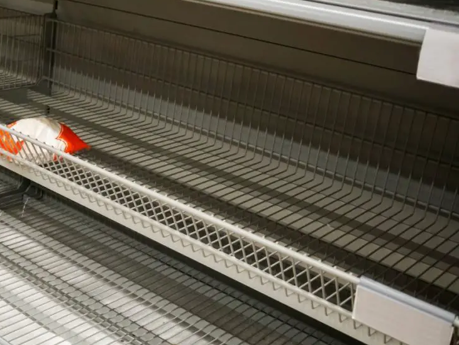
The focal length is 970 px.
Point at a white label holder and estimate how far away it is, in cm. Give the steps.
Pixel: (403, 318)
Endpoints: (356, 294), (451, 340)
Span in the image = sqrt((451 - 356)^2 + (340 - 294)^2) = 106 px
Physical span ≈ 15.5 cm
Distance = focal length * physical span / span in the image = 970 * 15.5 / 106 = 141.8 cm
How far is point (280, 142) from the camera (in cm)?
202.0
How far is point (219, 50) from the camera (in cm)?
210.3
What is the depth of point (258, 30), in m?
2.017
